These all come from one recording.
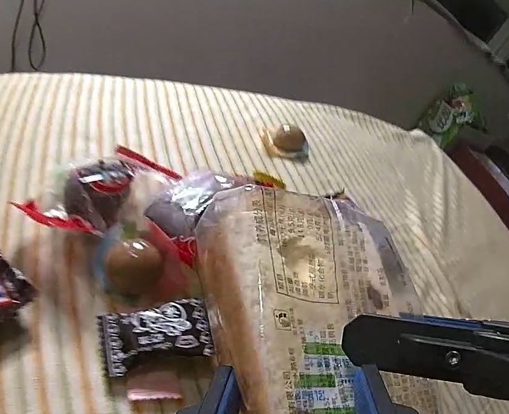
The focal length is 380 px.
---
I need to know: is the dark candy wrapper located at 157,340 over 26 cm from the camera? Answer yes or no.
no
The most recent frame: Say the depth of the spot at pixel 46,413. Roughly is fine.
about 12 cm
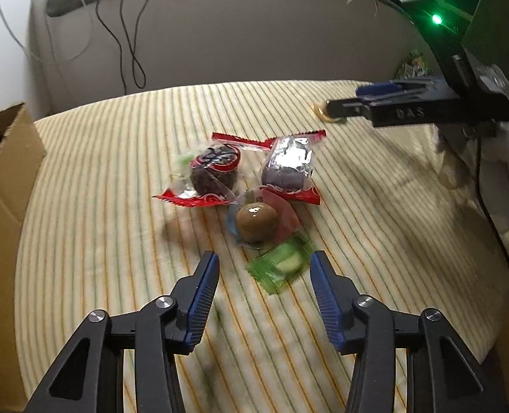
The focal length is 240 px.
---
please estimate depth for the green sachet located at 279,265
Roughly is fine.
about 15 cm
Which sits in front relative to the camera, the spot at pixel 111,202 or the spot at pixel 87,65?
the spot at pixel 111,202
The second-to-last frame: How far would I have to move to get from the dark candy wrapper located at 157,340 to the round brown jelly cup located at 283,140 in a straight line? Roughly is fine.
about 20 cm
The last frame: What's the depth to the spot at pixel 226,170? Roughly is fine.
about 16 cm
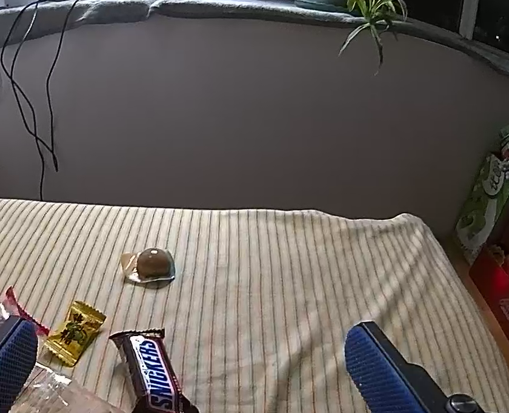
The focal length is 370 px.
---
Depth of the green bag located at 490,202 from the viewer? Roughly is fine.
about 73 cm
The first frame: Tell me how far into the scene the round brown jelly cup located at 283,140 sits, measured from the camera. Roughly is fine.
about 30 cm
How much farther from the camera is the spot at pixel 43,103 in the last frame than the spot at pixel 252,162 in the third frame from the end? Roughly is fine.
30 cm
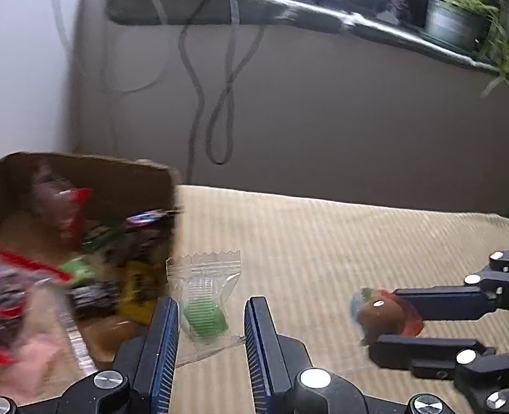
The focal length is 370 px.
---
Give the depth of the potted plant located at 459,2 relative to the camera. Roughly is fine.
about 63 cm
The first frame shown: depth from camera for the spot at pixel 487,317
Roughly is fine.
about 25 cm
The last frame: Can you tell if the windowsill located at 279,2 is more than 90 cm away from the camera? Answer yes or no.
no
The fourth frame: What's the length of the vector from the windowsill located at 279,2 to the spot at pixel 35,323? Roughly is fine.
about 60 cm
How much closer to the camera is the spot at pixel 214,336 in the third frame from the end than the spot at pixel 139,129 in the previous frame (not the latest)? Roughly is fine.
51 cm
